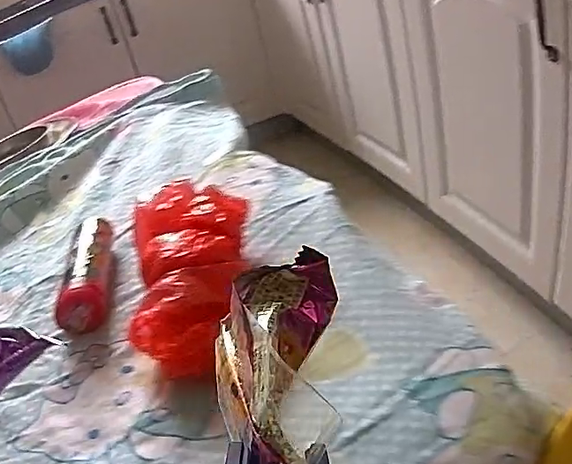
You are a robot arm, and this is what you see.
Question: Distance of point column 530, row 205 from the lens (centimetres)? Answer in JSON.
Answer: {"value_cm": 83.9}

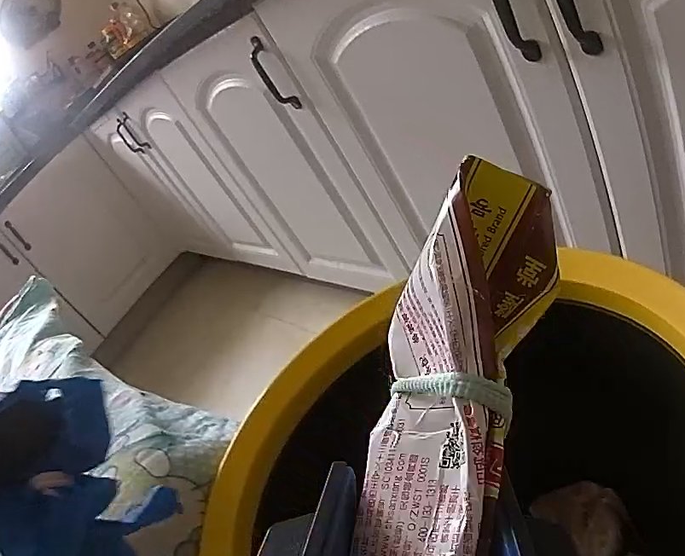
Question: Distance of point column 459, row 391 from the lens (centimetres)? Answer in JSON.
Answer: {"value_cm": 10.4}

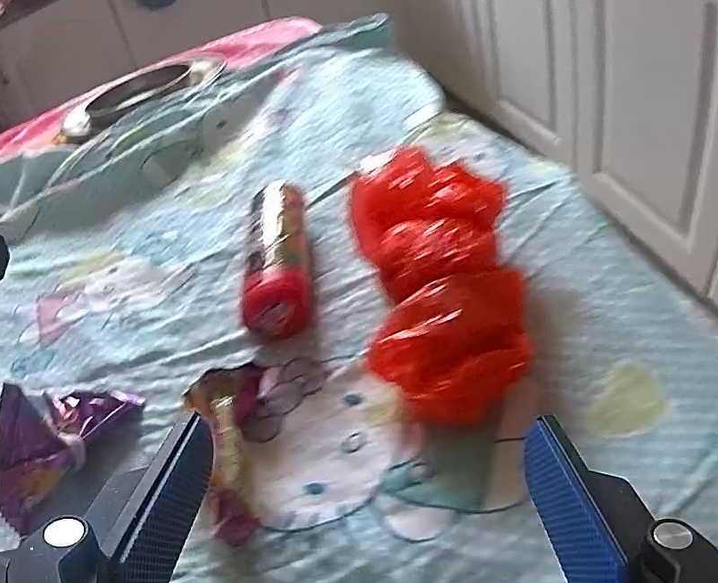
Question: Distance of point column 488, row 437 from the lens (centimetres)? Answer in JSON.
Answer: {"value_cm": 19.3}

